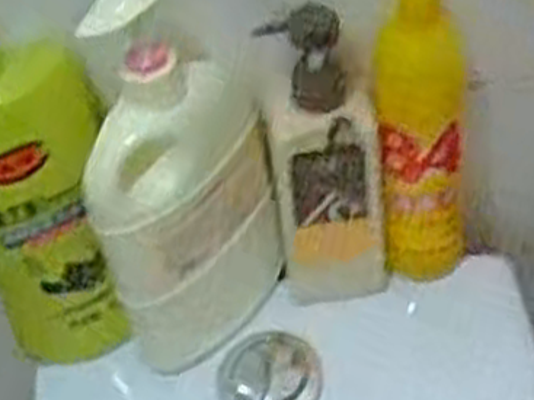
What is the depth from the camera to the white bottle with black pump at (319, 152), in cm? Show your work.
Edge pixels: (304, 2), (348, 299)
Physical span across the view ~ 19.3 cm
Apparent span = sqrt((348 - 304)**2 + (299 - 2)**2) = 300 px
Focal length ~ 1120 px
Distance from the camera = focal length * physical span / apparent span = 1120 * 19.3 / 300 = 72.1 cm
